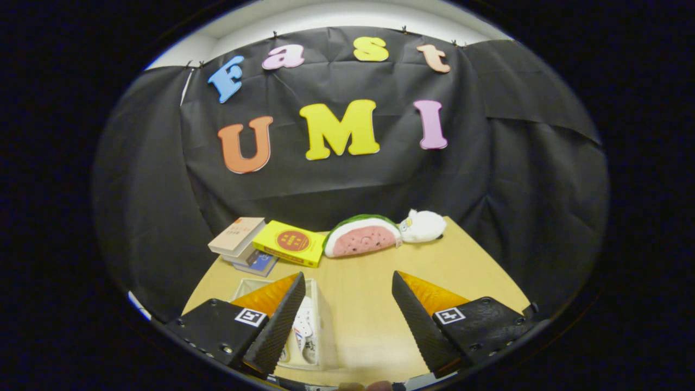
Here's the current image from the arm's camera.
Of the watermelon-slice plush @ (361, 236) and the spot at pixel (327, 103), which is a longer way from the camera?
the spot at pixel (327, 103)
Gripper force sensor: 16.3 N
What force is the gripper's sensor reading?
The gripper's force sensor reads 16.3 N.
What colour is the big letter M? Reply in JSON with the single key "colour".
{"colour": "yellow"}
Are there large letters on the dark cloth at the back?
Yes, there are large letters on the dark cloth.
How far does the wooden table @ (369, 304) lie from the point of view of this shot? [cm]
About 38.2 centimetres from the camera.
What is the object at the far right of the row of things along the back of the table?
A small white plush toy
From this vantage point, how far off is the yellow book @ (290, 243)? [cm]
About 59.1 centimetres from the camera.
